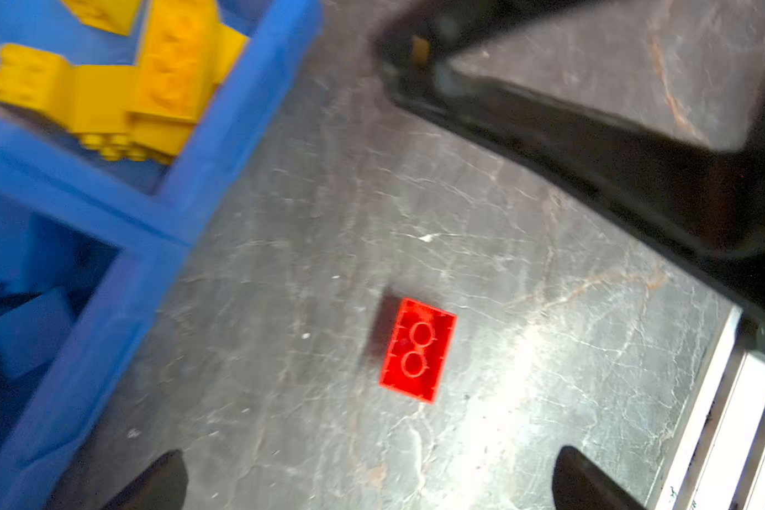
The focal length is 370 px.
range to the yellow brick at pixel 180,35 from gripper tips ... 21.0 centimeters
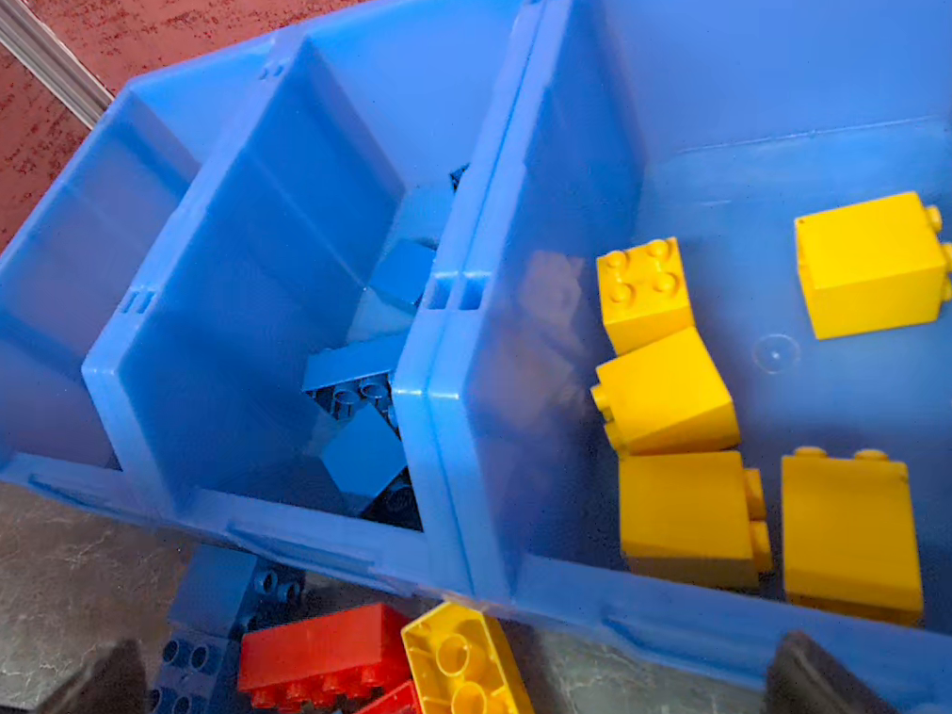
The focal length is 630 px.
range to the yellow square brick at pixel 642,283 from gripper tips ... 17.9 centimeters
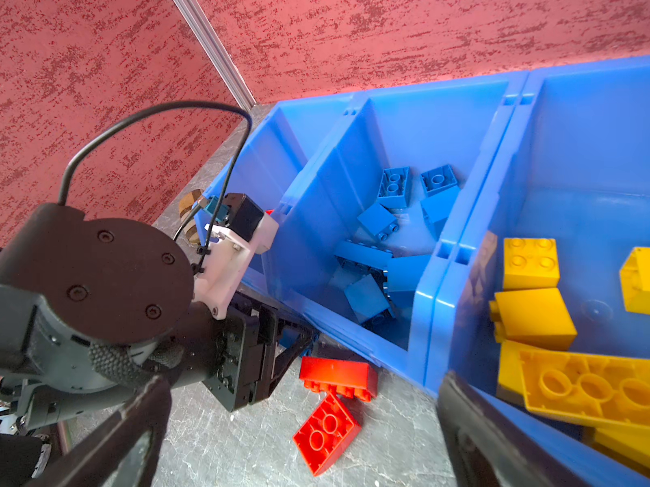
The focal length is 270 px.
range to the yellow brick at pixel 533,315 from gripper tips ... 19.3 centimeters
